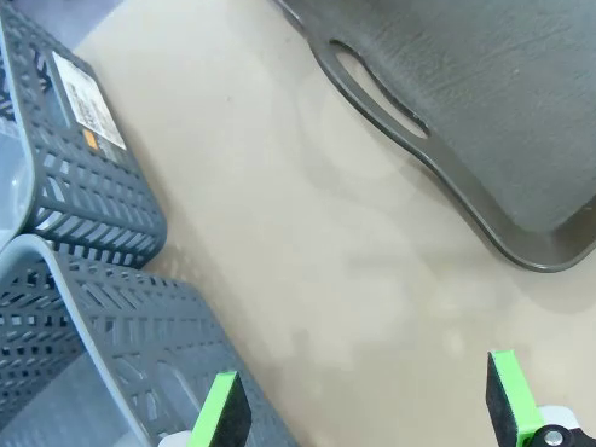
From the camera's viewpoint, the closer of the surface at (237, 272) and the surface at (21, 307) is the surface at (21, 307).
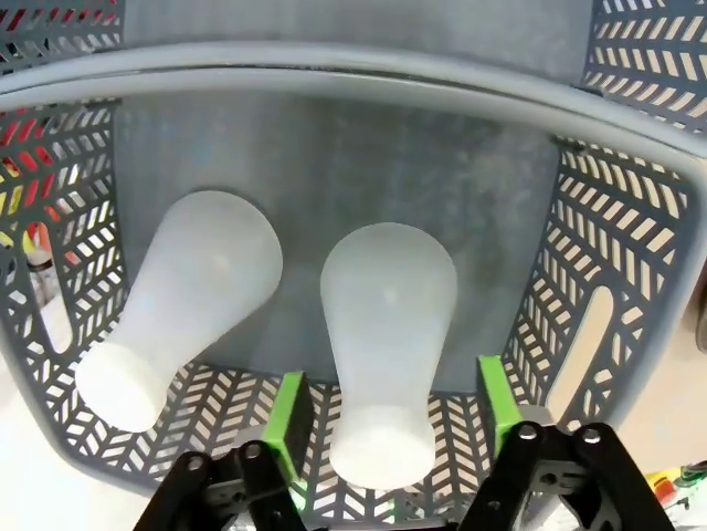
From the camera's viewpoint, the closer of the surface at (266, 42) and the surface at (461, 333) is the surface at (266, 42).
